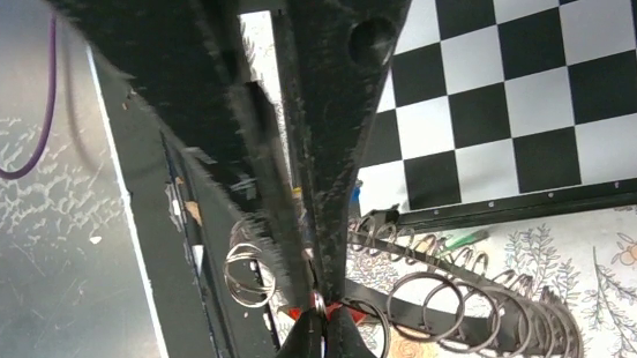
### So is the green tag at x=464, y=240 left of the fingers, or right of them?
Right

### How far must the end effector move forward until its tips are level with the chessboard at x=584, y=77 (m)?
0.183 m

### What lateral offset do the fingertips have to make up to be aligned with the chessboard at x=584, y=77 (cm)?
14.9 cm to the right

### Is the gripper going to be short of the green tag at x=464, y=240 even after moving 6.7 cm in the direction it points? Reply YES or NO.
YES

